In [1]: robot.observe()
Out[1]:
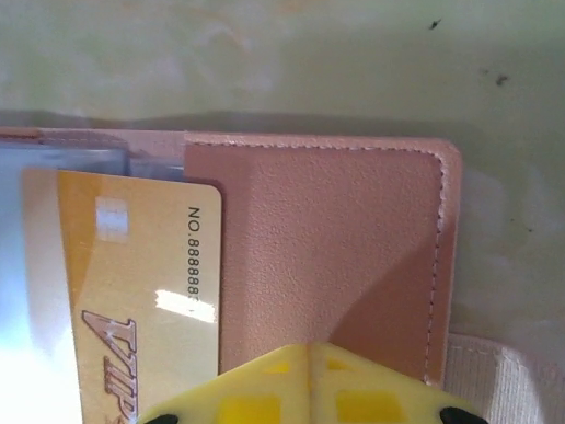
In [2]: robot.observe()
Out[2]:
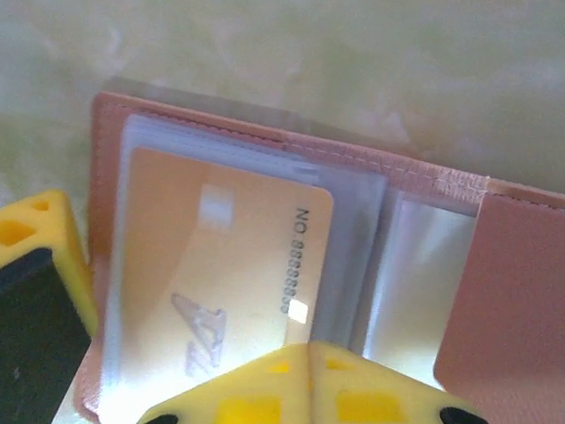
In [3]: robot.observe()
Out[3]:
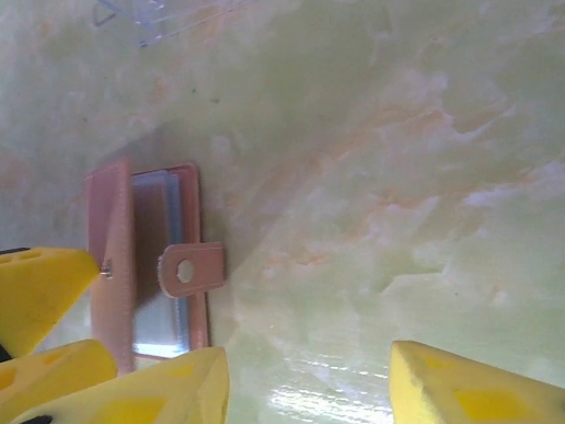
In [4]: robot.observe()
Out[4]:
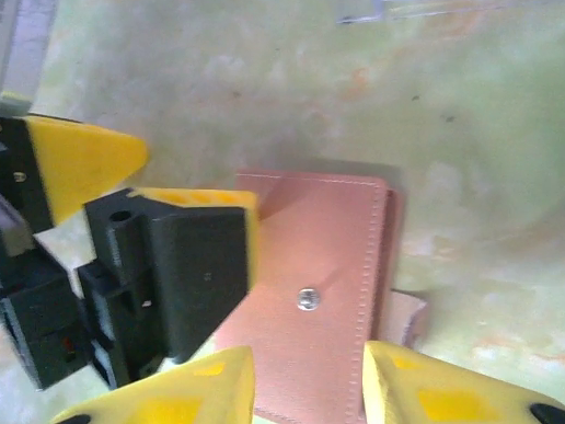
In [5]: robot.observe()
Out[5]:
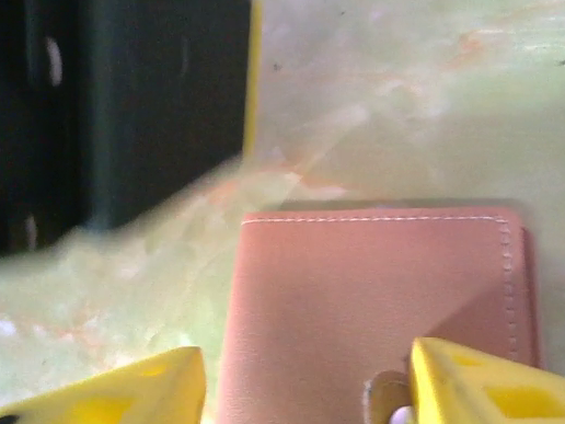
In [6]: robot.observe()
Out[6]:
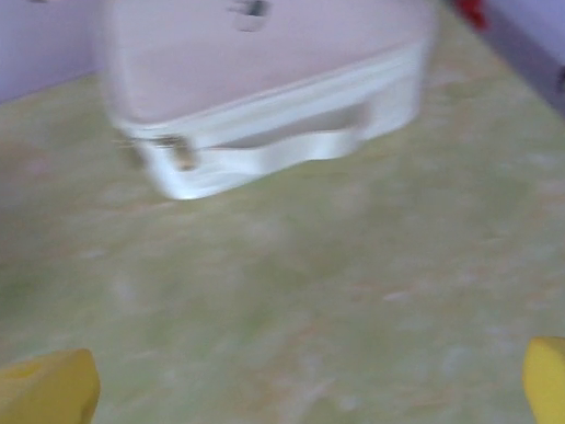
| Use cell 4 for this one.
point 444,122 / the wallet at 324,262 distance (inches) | 2.9 |
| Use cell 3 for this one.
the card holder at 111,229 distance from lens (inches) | 8.7 |
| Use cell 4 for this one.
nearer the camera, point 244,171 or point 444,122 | point 444,122 |
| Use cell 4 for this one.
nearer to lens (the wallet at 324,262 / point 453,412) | point 453,412 |
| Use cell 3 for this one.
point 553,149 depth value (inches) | 5.5 |
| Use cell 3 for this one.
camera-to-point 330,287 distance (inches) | 7.4 |
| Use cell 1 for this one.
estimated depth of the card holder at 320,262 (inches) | 3.7 |
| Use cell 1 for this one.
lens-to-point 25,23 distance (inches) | 4.4 |
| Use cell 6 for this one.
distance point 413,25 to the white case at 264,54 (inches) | 4.5 |
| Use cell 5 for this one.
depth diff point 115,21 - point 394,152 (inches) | -2.5 |
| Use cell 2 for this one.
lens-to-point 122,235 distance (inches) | 4.6 |
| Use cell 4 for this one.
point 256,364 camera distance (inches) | 7.7 |
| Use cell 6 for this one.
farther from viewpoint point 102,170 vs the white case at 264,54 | point 102,170 |
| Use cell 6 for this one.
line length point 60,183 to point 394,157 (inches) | 12.0 |
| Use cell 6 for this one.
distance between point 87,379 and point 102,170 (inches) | 13.4 |
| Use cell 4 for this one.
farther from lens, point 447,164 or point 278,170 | point 278,170 |
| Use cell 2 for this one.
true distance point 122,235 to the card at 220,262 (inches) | 1.2 |
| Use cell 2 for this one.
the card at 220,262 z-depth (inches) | 4.2 |
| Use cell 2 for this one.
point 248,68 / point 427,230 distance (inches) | 2.2 |
